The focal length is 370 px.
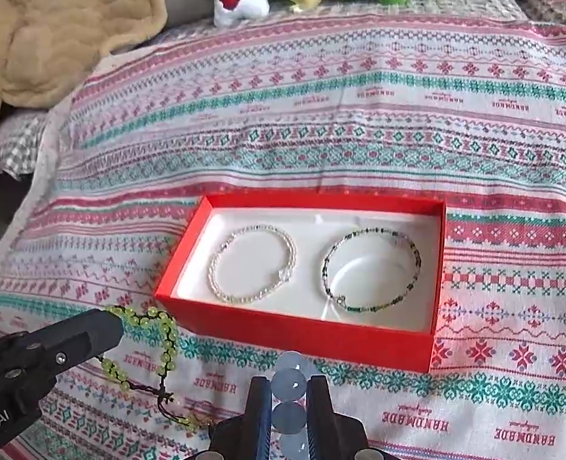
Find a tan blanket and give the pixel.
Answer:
(60,9)

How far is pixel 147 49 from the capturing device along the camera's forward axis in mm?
580

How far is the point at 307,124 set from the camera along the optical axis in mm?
364

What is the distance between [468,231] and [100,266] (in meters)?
0.33

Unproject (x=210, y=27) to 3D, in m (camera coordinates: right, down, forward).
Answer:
(-0.147, -0.425, 0.675)

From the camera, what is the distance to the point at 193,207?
0.36 metres

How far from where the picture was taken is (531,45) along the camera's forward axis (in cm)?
32.8

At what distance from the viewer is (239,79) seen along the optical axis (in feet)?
1.52

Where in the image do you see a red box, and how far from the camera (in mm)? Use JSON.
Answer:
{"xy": [301, 330], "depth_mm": 205}

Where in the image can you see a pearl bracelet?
(252, 271)

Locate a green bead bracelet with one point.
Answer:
[157, 351]

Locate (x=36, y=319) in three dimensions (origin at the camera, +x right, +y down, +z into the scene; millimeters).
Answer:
(-275, 87, 336)

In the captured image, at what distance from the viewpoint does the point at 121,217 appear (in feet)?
1.24

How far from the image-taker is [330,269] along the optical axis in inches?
9.26

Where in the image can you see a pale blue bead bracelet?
[291,400]

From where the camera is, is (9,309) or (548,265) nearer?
(548,265)

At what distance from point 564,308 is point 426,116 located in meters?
0.22

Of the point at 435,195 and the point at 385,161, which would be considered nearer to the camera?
the point at 435,195

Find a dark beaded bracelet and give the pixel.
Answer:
(371, 268)

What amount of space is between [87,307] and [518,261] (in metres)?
0.37

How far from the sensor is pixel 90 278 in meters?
0.33

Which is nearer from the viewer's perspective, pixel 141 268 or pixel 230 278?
pixel 230 278

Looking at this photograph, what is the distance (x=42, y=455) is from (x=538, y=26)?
72.6 cm
